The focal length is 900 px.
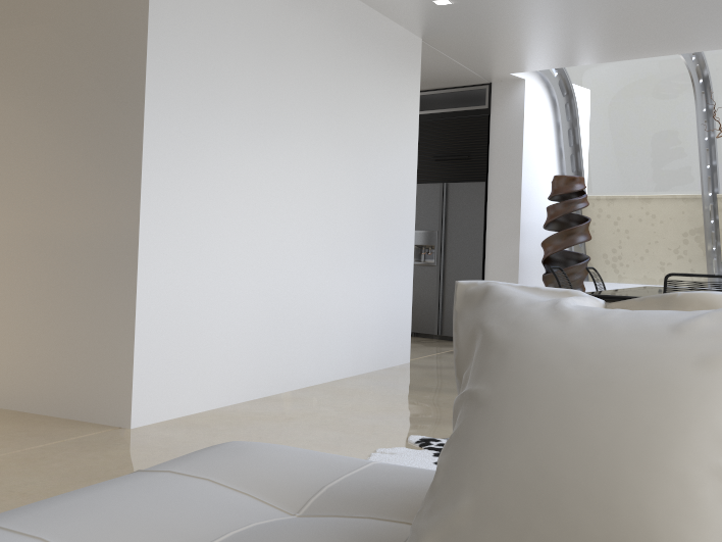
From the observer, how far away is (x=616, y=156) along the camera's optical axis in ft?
33.7

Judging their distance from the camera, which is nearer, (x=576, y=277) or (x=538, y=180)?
(x=576, y=277)

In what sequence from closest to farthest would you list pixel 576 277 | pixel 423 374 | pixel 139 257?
pixel 139 257
pixel 423 374
pixel 576 277

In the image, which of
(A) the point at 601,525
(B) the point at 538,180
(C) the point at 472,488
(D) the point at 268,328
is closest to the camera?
(A) the point at 601,525

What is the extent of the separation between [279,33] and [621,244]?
5.93 m

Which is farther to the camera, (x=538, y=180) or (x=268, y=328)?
(x=538, y=180)

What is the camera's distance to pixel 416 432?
4950 mm

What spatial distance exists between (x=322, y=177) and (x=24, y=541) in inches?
204

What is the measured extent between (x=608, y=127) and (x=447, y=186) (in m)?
1.92

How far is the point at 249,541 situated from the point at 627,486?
28.5 inches

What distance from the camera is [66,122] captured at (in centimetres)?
488

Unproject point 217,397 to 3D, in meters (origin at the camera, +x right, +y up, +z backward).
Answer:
(-0.85, -0.75, -5.39)

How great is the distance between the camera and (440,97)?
1105 centimetres

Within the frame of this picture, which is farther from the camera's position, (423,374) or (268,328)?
(423,374)

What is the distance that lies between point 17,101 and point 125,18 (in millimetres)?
862

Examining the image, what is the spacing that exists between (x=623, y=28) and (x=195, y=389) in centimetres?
472

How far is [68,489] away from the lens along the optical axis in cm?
349

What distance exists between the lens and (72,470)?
379cm

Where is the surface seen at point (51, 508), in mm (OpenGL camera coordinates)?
(-541, -415, -1580)

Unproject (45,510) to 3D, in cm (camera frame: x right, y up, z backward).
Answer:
(-55, -42, -157)

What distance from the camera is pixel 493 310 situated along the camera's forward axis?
1.30 meters

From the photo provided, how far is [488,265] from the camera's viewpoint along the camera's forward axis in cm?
1003

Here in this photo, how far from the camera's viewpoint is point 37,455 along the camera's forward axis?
4007mm
